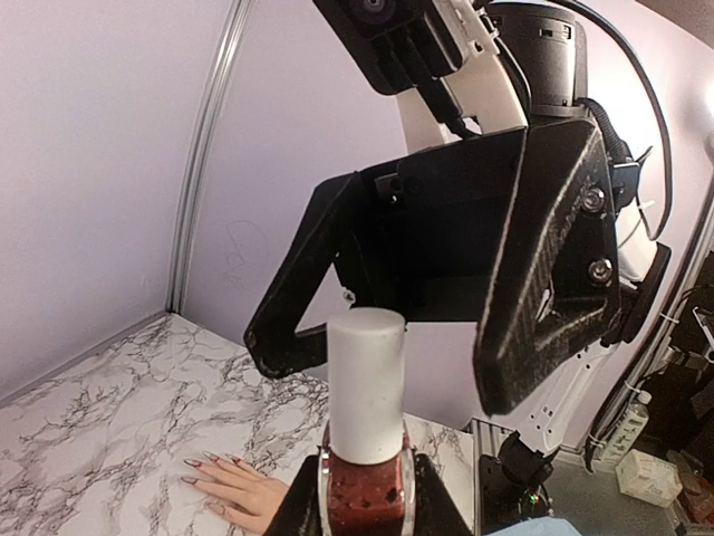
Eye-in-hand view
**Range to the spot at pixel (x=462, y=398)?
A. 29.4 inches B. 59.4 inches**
A.

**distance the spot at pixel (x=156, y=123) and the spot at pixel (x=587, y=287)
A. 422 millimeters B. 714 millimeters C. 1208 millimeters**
B.

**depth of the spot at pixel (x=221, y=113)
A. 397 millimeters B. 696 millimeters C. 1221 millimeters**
B.

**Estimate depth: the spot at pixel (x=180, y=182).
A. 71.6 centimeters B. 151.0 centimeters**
A.

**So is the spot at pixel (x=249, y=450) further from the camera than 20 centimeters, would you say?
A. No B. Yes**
B.

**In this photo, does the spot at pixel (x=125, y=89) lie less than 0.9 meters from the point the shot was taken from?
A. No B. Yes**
B.

